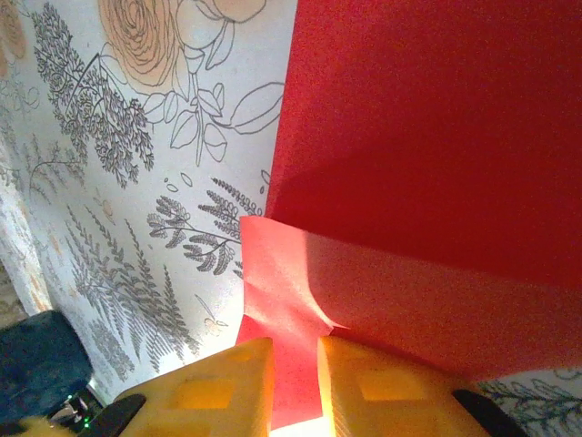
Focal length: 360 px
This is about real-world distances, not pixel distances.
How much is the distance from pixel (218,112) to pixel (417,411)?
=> 7.5cm
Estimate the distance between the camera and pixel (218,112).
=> 8.6cm
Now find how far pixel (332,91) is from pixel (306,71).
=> 0.7cm
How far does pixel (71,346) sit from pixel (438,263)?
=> 35.6cm
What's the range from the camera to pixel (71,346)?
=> 31.5cm
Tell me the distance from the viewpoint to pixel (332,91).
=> 6.4cm
